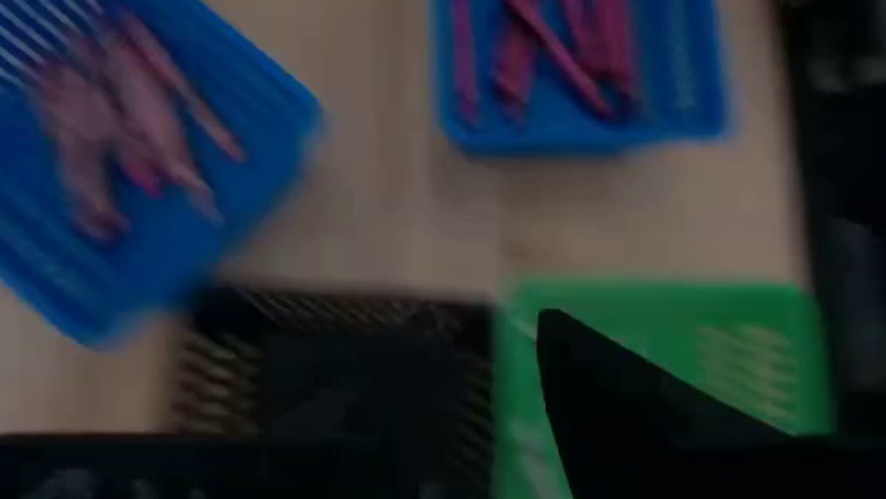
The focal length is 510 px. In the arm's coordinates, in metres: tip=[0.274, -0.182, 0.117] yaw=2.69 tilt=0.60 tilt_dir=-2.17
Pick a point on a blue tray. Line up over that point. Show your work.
Blue tray: at (91, 283)
Going straight down, the gripper lands at: (446, 356)
Offset right in the picture ≈ -0.138 m
Offset up in the picture ≈ 0.025 m
Picture right, in the arm's axes = (cos(yaw), sin(yaw)) = (cos(2.69), sin(2.69)) = (-0.900, 0.436)
Picture up, in the arm's axes = (-sin(yaw), cos(yaw)) = (-0.436, -0.900)
Move = offset right · picture right + offset up · picture up = -0.138 · (-0.900, 0.436) + 0.025 · (-0.436, -0.900) = (0.113, -0.083) m
Goal = tip + move = (0.274, -0.182) + (0.113, -0.083) = (0.387, -0.265) m
Length of the move = √(0.113² + (-0.083)²) = 0.140 m
Lined up to begin with (within 0.02 m)? 0.140 ≥ 0.02, so no
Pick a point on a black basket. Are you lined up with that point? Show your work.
Black basket: at (311, 366)
Going straight down, the gripper lands at: (446, 356)
Offset right in the picture ≈ -0.058 m
Offset up in the picture ≈ -0.005 m
Picture right, in the arm's axes = (cos(yaw), sin(yaw)) = (cos(2.69), sin(2.69)) = (-0.900, 0.436)
Picture up, in the arm's axes = (-sin(yaw), cos(yaw)) = (-0.436, -0.900)
Move = offset right · picture right + offset up · picture up = -0.058 · (-0.900, 0.436) + (-0.005) · (-0.436, -0.900) = (0.054, -0.021) m
Goal = tip + move = (0.274, -0.182) + (0.054, -0.021) = (0.328, -0.203) m
Length of the move = √(0.054² + (-0.021)²) = 0.058 m
Lined up (within 0.02 m)? 0.058 ≥ 0.02, so no
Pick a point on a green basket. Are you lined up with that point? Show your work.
Green basket: at (729, 335)
Going straight down, the gripper lands at: (446, 356)
Offset right in the picture ≈ 0.118 m
Offset up in the picture ≈ 0.008 m
Picture right, in the arm's axes = (cos(yaw), sin(yaw)) = (cos(2.69), sin(2.69)) = (-0.900, 0.436)
Picture up, in the arm's axes = (-sin(yaw), cos(yaw)) = (-0.436, -0.900)
Move = offset right · picture right + offset up · picture up = 0.118 · (-0.900, 0.436) + 0.008 · (-0.436, -0.900) = (-0.110, 0.044) m
Goal = tip + move = (0.274, -0.182) + (-0.110, 0.044) = (0.164, -0.138) m
Length of the move = √((-0.110)² + 0.044²) = 0.118 m
Lined up (within 0.02 m)? 0.118 ≥ 0.02, so no
